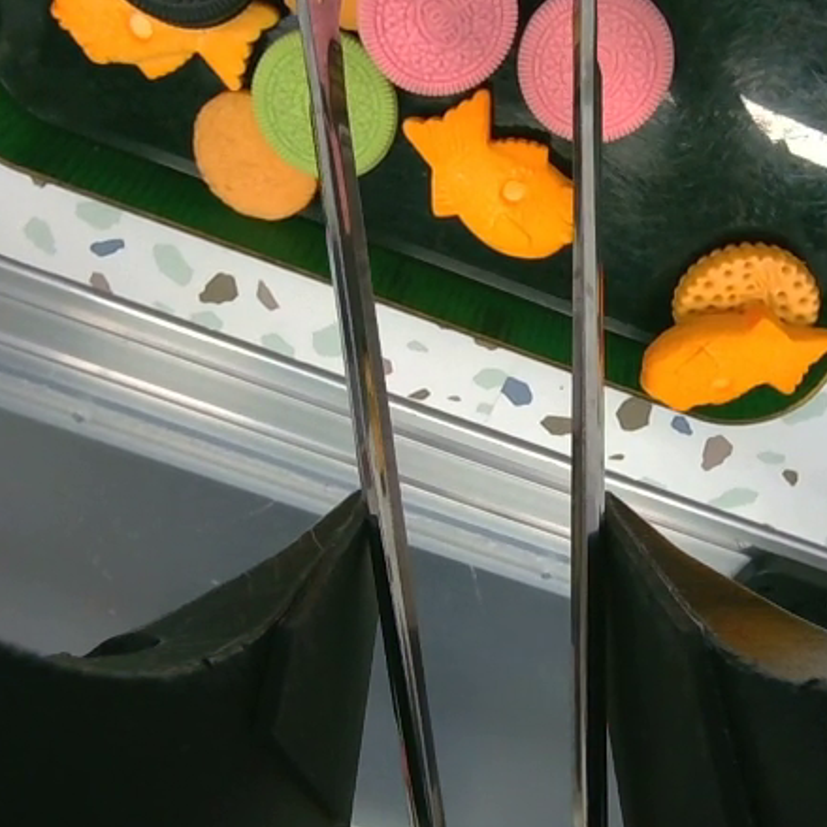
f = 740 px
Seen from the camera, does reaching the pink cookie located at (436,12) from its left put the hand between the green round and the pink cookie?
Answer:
Yes.
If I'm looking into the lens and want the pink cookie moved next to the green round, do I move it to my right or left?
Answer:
Right.
